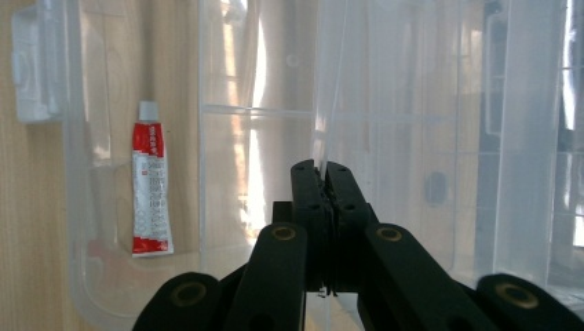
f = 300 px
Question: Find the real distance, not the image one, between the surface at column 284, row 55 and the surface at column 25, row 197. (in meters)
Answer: 0.231 meters or so.

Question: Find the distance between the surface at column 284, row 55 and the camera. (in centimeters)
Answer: Around 26.5 centimeters.

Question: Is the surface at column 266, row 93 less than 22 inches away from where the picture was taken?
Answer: Yes

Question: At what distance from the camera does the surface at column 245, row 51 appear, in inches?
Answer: The camera is 10.1 inches from the surface at column 245, row 51.

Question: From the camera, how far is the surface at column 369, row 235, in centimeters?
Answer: Looks like 7.2 centimeters.

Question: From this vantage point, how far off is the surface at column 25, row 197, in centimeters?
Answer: Its depth is about 22.0 centimeters.

